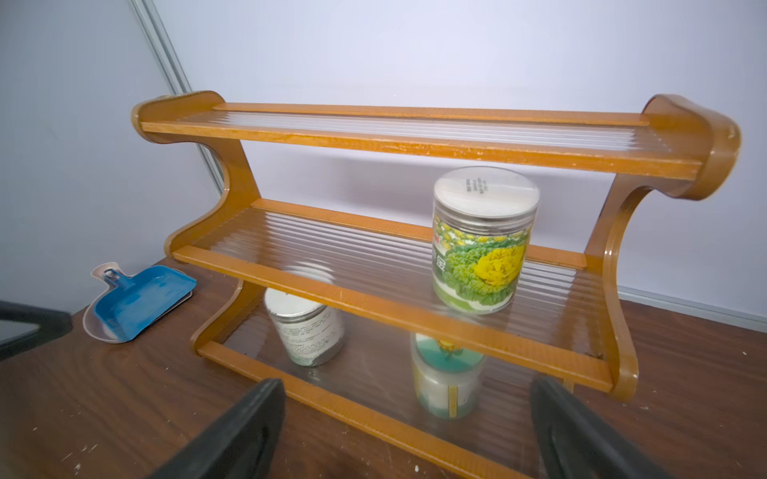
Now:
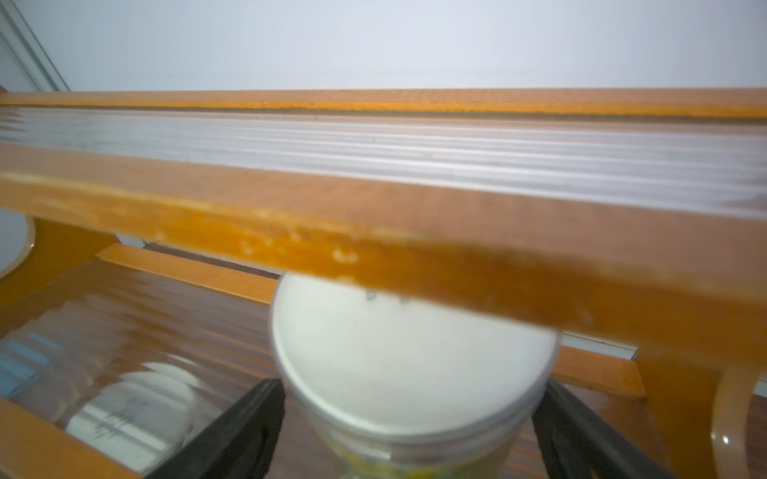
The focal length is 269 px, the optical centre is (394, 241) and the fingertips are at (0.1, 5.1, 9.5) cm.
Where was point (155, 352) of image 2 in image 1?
[299, 257]
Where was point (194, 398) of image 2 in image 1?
[333, 277]
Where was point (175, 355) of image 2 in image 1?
[313, 258]
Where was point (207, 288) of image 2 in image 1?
[331, 222]
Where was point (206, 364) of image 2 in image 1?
[335, 263]
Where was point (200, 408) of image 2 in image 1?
[338, 280]
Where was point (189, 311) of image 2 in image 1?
[319, 239]
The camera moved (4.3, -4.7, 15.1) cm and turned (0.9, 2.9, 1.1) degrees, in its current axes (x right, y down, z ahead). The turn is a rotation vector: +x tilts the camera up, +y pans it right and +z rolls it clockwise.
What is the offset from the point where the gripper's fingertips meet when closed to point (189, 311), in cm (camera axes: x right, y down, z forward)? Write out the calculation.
Match in image 1: (319, 239)
Lens distortion: small
Without the rotation = (319, 239) rotated by (-0.9, -2.9, -1.1) degrees = (304, 245)
Parallax in x = 304 - 189 = 115 px
Pixels from centre = 304 - 394 = -90 px
Depth = (focal length * move right - pixels from centre * move ahead) / parallax = (269 * 4.3 - (-90) * 15.1) / 115 = (1156.7 - (-1359)) / 115 = 2515.7 / 115 = 21.9 cm
Right of the camera: about -16.8 cm
Down from the camera: about 5.4 cm
From the fingertips = (right, down, depth) - fingertips = (-16.8, 5.4, 21.9) - (0.1, 5.1, 9.5) = (-16.9, 0.3, 12.4) cm
Would closing now pinch that exact spot? no
